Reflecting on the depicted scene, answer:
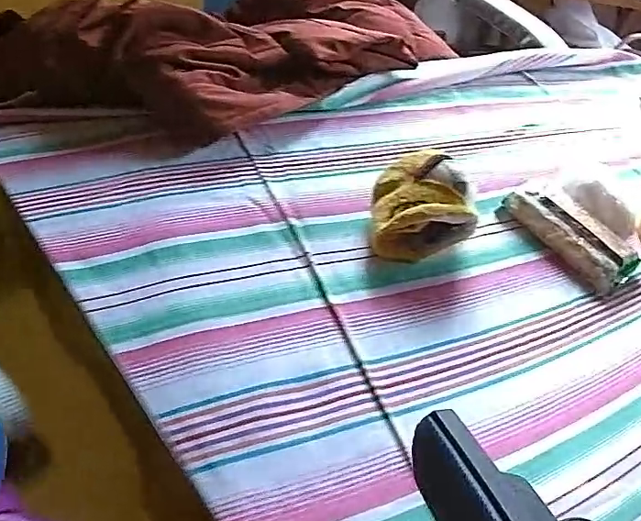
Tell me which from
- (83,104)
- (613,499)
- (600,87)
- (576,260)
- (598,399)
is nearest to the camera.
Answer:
(613,499)

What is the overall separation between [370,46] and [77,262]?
31.3 centimetres

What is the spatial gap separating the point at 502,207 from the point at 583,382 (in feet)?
0.486

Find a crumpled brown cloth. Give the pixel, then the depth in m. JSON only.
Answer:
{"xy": [173, 55], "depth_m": 0.366}

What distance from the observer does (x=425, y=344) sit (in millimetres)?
289

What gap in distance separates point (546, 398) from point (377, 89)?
0.980 feet

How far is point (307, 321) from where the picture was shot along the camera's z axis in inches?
11.30

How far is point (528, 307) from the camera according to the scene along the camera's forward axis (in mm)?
322

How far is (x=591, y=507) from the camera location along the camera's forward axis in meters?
0.230

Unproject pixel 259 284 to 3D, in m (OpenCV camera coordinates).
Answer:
(-0.032, 0.013, 0.299)

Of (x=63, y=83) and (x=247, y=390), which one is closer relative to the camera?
(x=247, y=390)

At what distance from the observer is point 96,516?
0.198 meters

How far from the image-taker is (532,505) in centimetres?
8.6

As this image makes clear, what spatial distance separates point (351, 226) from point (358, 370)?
0.352 ft

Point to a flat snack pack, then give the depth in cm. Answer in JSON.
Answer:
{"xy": [571, 234], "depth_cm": 35.4}

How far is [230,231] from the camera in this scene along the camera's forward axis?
32.7 centimetres

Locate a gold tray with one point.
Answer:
(63, 312)

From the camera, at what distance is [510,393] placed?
0.274 meters

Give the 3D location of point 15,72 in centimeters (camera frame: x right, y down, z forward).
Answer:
(-23.9, -15.3, 38.6)
